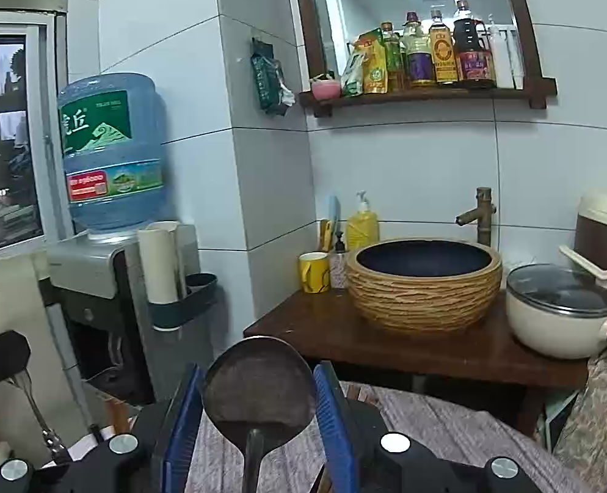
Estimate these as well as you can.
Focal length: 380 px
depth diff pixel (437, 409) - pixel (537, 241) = -41.5 cm
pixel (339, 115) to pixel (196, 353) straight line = 82.5 cm
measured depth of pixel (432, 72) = 89.4 cm
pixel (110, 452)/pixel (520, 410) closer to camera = Pixel (110, 452)
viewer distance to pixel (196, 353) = 97.1 cm
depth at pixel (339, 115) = 112.6 cm
